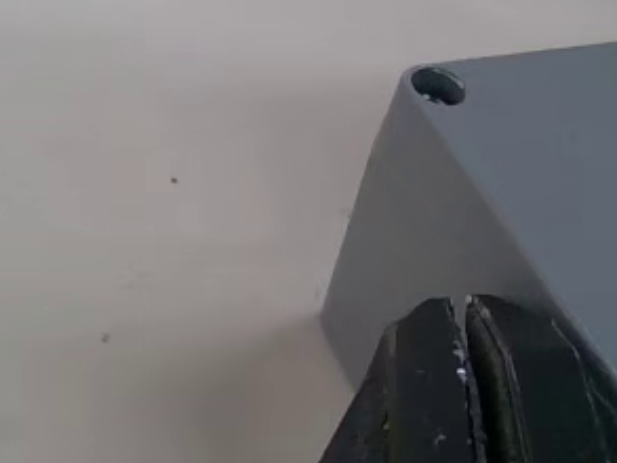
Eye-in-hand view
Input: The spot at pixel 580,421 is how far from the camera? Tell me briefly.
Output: About 7 centimetres from the camera.
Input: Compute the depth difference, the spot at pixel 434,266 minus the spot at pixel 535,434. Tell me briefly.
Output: 4 centimetres behind.
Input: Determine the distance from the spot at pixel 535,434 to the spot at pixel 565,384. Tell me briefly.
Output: 1 centimetre or so.
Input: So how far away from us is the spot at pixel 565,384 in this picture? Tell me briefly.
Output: 8 centimetres, roughly.
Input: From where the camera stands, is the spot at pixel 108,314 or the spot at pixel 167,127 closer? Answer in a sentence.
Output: Pretty sure it's the spot at pixel 108,314.
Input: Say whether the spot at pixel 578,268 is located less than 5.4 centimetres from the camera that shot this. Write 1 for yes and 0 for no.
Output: 0
